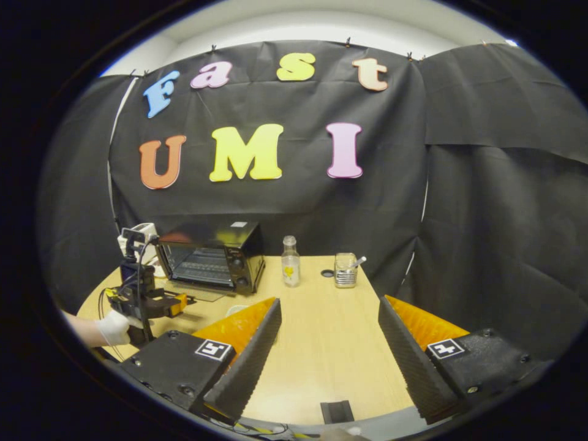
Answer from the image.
Between point [321, 235] and point [203, 324], the one that comes first in depth is point [203, 324].
Between point [388, 161] and point [481, 173], the one that comes first in depth is point [481, 173].
In this image, the depth of point [269, 179] is roughly 86.9 centimetres.
The range from the camera to point [195, 189] is 87.7 centimetres.
The camera sees point [278, 225] at a depth of 91.6 centimetres.
The estimated distance from point [278, 225] to point [195, 189] is 47.2 centimetres.
